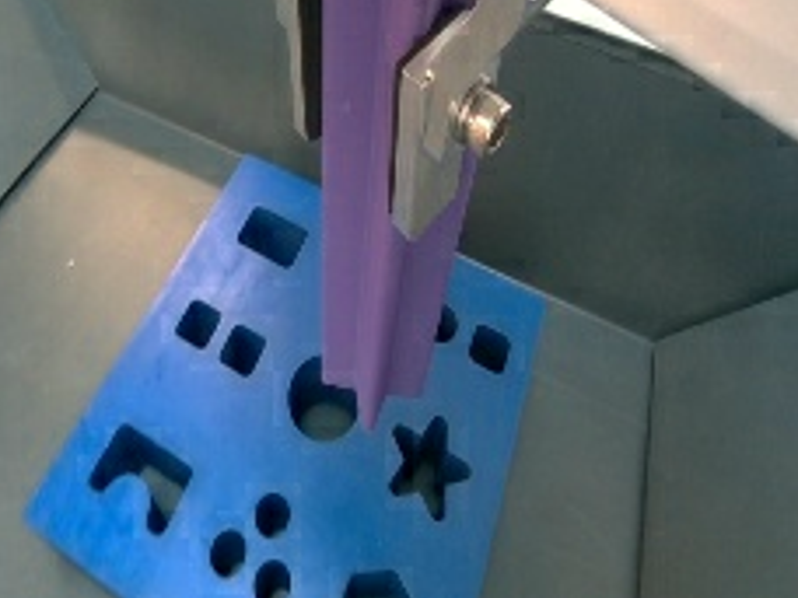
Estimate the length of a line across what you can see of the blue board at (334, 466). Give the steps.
Physical size ~ 22.7 cm
Endpoints: (119, 359), (489, 544)
Size in the image = sqrt((489 - 119)**2 + (544 - 359)**2) = 414 px
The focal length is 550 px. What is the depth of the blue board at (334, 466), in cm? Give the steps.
Distance = focal length * physical size / size in the image = 550 * 22.7 / 414 = 30.2 cm
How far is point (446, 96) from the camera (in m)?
0.109
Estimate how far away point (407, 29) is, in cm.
11.8
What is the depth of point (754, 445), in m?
0.307
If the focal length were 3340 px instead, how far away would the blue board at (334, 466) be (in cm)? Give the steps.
Distance = focal length * physical size / size in the image = 3340 * 22.7 / 414 = 183.1 cm
